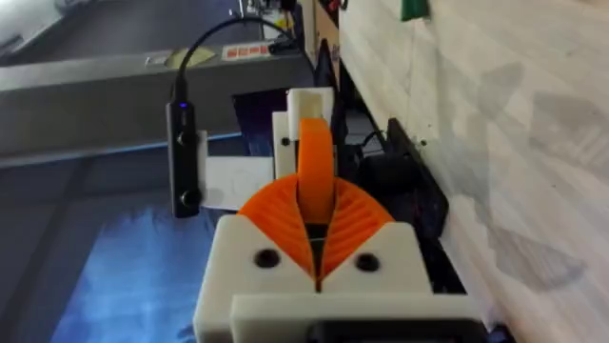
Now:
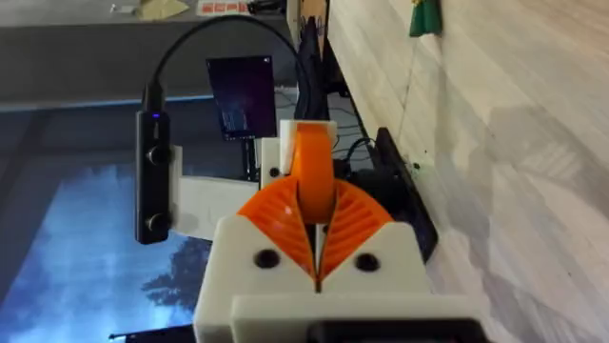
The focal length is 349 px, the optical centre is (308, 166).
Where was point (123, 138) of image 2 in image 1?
[158, 178]
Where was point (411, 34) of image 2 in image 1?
[403, 19]
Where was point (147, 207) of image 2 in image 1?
[180, 186]
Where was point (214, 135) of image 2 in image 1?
hidden
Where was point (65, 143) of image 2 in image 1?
[105, 186]
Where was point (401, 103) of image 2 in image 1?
[405, 90]
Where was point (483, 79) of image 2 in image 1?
[467, 42]
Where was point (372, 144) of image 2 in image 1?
[384, 135]
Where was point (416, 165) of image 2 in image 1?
[423, 142]
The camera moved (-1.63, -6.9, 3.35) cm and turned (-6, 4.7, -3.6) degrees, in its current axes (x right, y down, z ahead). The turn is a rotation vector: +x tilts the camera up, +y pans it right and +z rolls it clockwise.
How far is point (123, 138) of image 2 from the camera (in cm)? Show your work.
In image 1: (158, 178)
Lens distortion: small
Without the rotation = (158, 178) rotated by (6, -4.7, 3.6) degrees = (123, 130)
Shift in y = 130 - 138 = -8 px, too small to triangulate
Depth ≈ 305.1 cm
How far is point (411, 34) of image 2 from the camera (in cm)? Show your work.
In image 1: (403, 19)
Lens distortion: small
Without the rotation = (403, 19) rotated by (6, -4.7, 3.6) degrees = (387, -17)
Shift in y = -17 - 34 = -51 px
Pixels from centre = -17 - 166 = -183 px
Depth = (focal length * move down - pixels from centre * move ahead) / shift = (349 * (-6.9) - (-183) * 3.35) / (-51) = (-2408.1 - (-613.05)) / (-51) = -1795.05 / (-51) = 35.2 cm
